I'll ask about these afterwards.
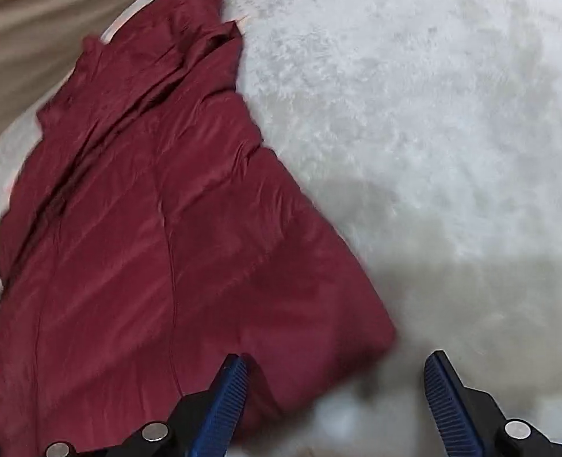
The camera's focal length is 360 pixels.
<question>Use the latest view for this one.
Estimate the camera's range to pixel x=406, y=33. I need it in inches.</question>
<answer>7.7</answer>
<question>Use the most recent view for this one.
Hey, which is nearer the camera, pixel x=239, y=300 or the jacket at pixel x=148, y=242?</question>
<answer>pixel x=239, y=300</answer>
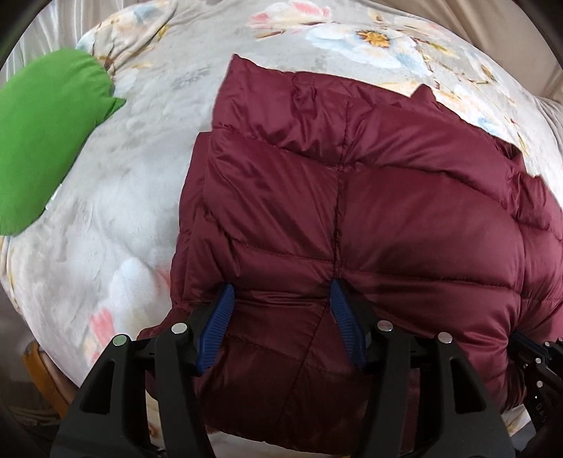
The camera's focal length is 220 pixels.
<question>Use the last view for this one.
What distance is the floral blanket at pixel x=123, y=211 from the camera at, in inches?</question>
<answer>6.4</answer>
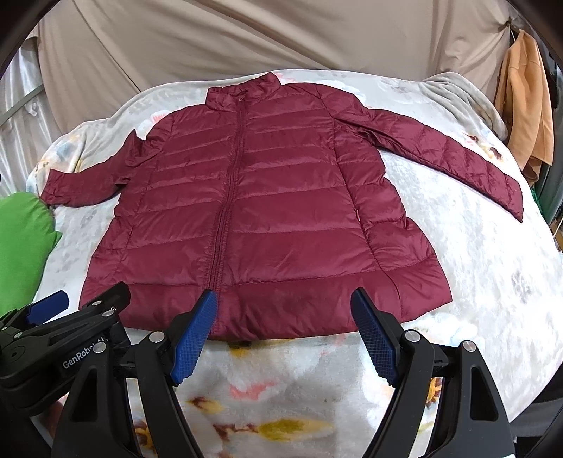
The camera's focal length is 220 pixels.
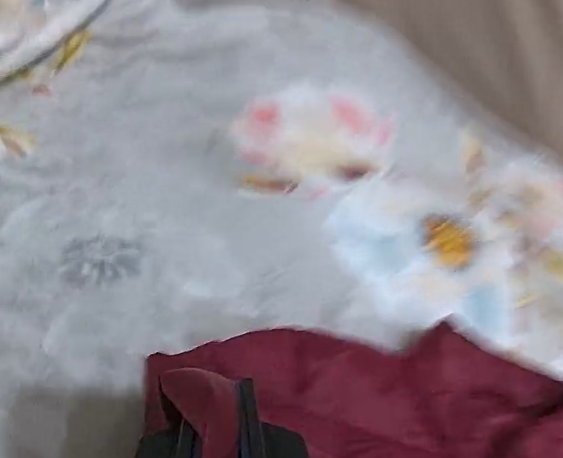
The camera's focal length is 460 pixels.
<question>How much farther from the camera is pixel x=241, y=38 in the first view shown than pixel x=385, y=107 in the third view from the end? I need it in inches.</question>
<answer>7.5</answer>
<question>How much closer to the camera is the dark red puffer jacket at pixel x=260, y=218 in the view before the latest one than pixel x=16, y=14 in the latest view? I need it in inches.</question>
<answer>4.6</answer>
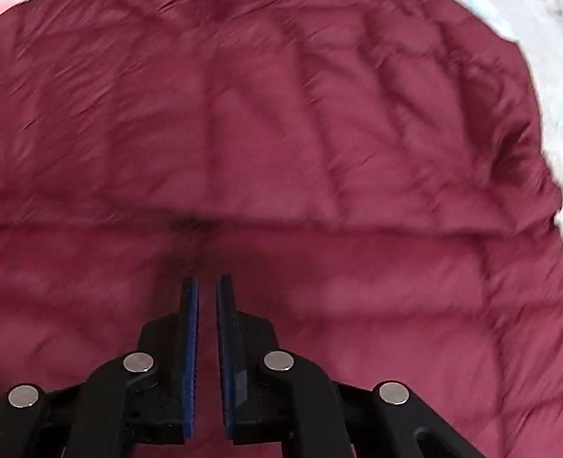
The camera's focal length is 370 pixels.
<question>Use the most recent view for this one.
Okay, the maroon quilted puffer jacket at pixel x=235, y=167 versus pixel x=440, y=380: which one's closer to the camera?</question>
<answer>pixel x=440, y=380</answer>
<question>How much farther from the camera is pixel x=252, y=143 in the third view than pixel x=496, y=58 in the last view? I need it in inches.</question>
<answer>4.0</answer>
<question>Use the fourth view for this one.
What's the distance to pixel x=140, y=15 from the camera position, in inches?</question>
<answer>19.9</answer>
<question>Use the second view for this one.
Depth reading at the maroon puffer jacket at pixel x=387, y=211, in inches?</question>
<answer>4.0</answer>
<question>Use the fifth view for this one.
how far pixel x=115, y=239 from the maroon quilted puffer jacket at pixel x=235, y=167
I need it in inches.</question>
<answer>3.2</answer>
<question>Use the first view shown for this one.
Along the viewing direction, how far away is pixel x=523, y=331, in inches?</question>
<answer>3.9</answer>
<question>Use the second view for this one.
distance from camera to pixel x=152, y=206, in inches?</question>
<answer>6.3</answer>
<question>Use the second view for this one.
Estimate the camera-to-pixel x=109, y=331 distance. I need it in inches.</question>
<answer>4.9</answer>
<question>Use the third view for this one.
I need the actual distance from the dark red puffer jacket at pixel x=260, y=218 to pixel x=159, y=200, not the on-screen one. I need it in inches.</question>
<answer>7.2</answer>
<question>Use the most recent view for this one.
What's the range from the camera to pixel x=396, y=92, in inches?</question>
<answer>10.0</answer>
